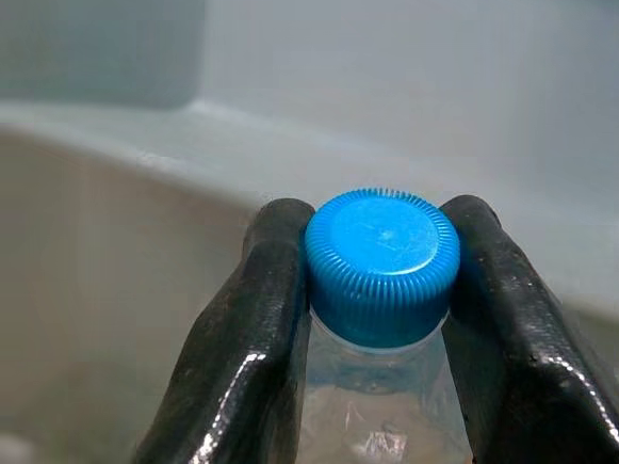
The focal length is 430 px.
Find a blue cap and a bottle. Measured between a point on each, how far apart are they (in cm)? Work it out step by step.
Blue cap: at (381, 248), depth ~ 7.7 cm
Bottle: at (387, 309), depth ~ 7.2 cm
Gap across the image ~ 1.0 cm
Depth gap = 7.7 - 7.2 = 0.5 cm
Distance = sqrt(gap across the image**2 + depth gap**2) = sqrt(1.0**2 + 0.5**2) = 1.1 cm
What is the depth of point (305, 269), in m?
0.08
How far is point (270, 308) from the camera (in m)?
0.06
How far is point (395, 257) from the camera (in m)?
0.08
